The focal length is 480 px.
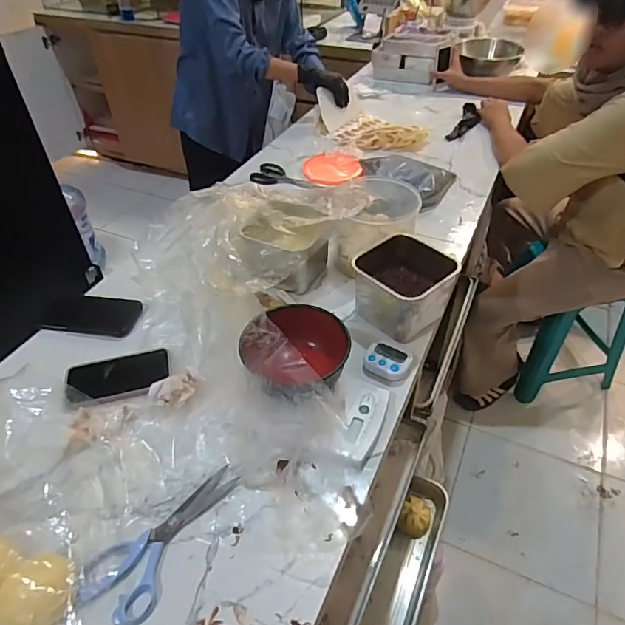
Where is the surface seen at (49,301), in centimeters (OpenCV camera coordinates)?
(-89.6, -3.6, 162.3)

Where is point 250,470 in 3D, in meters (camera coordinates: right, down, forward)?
(-0.079, 0.200, 0.606)

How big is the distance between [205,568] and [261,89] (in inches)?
55.41

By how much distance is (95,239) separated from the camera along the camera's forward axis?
2.286 metres

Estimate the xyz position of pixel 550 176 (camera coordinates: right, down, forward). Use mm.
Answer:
(589, -338, 1182)

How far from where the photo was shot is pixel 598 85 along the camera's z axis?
3.826ft

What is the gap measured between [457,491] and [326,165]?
41.31 inches

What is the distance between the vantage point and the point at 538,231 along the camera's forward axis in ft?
5.173

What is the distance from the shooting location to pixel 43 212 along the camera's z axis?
1526mm

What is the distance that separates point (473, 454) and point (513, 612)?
1.442 ft

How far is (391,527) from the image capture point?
0.726 meters

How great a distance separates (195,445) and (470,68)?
154.5 cm

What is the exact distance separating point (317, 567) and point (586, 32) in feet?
3.999

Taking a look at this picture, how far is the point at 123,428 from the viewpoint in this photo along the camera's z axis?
2.075 ft

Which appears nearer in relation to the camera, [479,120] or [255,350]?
[255,350]

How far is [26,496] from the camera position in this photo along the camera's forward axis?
0.590 meters

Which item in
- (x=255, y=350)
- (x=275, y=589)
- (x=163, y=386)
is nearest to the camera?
(x=275, y=589)

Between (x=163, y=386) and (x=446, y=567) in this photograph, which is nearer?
(x=163, y=386)

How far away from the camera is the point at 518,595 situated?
1232 millimetres

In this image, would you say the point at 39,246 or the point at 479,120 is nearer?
the point at 479,120

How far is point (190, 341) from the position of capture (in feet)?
2.395

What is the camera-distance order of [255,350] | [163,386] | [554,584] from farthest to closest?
[554,584] > [163,386] > [255,350]

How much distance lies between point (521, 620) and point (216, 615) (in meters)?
1.045
